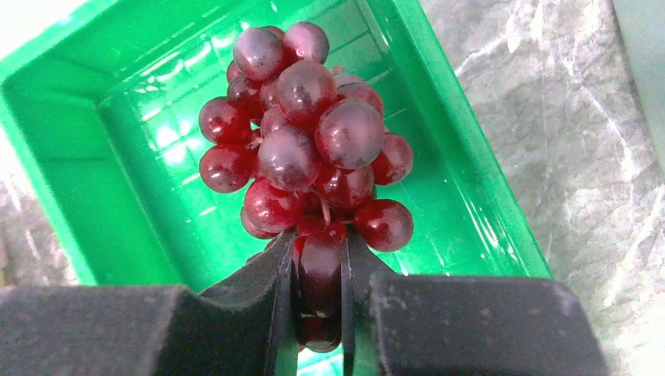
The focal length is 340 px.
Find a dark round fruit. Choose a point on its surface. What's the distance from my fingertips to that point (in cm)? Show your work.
Where the fingertips would meet: pixel (325, 229), depth ≈ 14.9 cm
Dark round fruit: pixel (227, 160), depth ≈ 13.0 cm
Forward = object depth - fingertip depth = 13.0 - 14.9 = -1.9 cm
Right of the fingertips ≈ -3.7 cm
Down from the fingertips ≈ -2.8 cm
Straight-line distance = sqrt(forward^2 + right^2 + down^2) = sqrt((-1.9)^2 + (-3.7)^2 + (-2.8)^2) = 5.0 cm
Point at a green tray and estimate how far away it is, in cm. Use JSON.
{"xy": [109, 82], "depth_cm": 24.6}
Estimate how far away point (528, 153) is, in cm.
21.7
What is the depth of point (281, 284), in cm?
7.9
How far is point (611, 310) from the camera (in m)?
0.22
